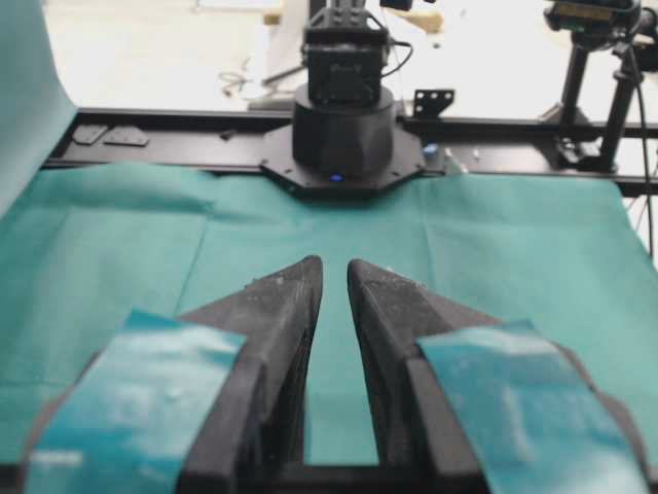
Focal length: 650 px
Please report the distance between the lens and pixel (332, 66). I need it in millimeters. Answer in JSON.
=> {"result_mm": 736}
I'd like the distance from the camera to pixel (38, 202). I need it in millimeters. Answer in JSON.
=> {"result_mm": 748}
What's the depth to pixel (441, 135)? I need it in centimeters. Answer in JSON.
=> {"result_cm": 95.0}
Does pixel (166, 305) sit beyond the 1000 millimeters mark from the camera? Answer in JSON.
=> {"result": false}
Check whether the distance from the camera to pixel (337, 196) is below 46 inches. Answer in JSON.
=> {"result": true}
